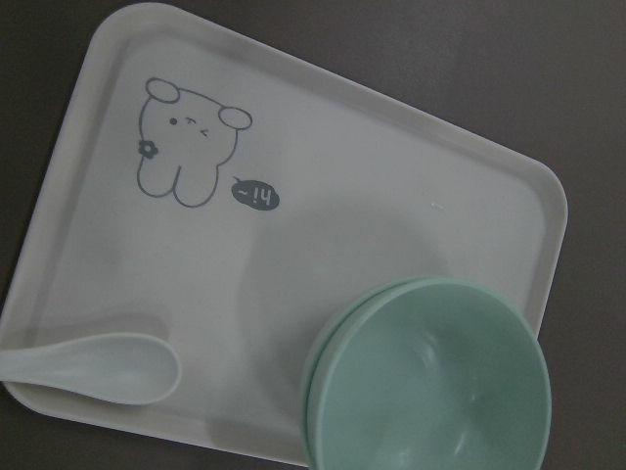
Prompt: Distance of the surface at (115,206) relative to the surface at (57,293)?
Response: approx. 5.4 centimeters

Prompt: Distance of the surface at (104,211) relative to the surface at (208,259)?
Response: approx. 6.1 centimeters

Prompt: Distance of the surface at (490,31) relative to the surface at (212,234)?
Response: approx. 22.6 centimeters

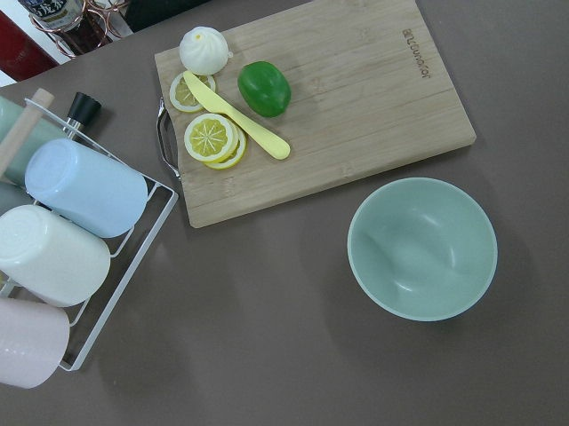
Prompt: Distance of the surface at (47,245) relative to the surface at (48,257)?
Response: approx. 1.2 centimeters

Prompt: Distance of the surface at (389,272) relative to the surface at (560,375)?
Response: approx. 18.2 centimeters

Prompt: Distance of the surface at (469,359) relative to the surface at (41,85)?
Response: approx. 62.7 centimeters

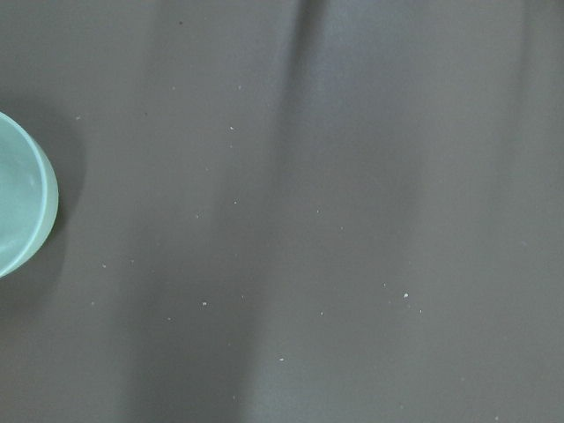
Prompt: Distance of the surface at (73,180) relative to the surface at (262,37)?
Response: approx. 20.4 centimeters

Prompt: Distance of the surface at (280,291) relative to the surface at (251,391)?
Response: approx. 8.3 centimeters

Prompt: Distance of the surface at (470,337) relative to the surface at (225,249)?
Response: approx. 21.5 centimeters

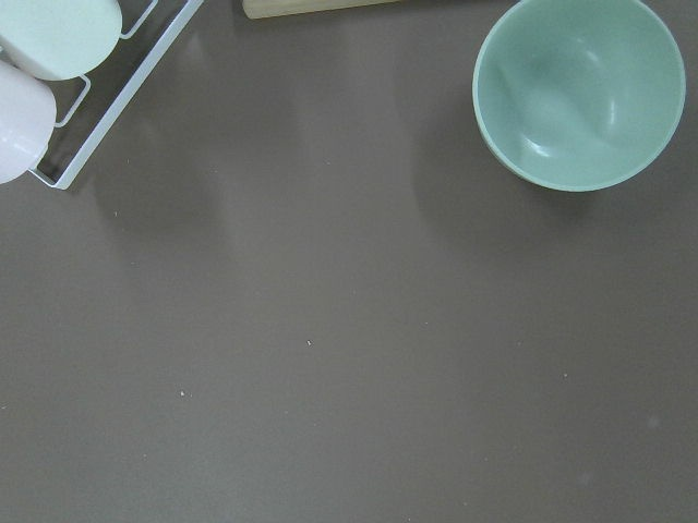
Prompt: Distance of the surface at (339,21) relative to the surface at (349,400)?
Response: approx. 29.4 centimeters

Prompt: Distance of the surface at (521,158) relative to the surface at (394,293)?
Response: approx. 13.8 centimeters

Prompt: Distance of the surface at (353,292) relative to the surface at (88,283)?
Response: approx. 21.3 centimeters

